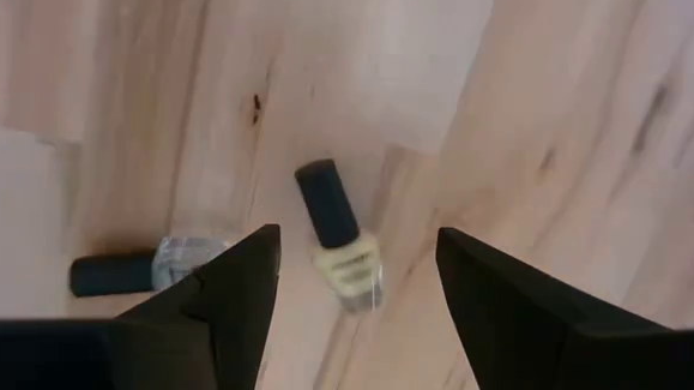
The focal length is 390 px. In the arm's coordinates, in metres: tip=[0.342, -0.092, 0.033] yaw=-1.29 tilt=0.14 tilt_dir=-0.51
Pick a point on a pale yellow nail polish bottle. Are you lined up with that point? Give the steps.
Pale yellow nail polish bottle: at (341, 240)
Where the gripper would land: (339, 198)
Error right in the picture ≈ 0.000 m
Error up in the picture ≈ -0.017 m
Picture right, in the arm's axes = (cos(yaw), sin(yaw)) = (cos(-1.29), sin(-1.29)) = (0.277, -0.961)
Picture up, in the arm's axes = (-sin(yaw), cos(yaw)) = (0.961, 0.277)
Move = error right × picture right + error up × picture up = 0.000 × (0.277, -0.961) + (-0.017) × (0.961, 0.277) = (-0.016, -0.005) m
New position = tip + move = (0.342, -0.092) + (-0.016, -0.005) = (0.326, -0.097) m
Length of the move = √((-0.016)² + (-0.005)²) = 0.017 m
Lined up (within 0.02 m)? 0.017 < 0.02, so yes
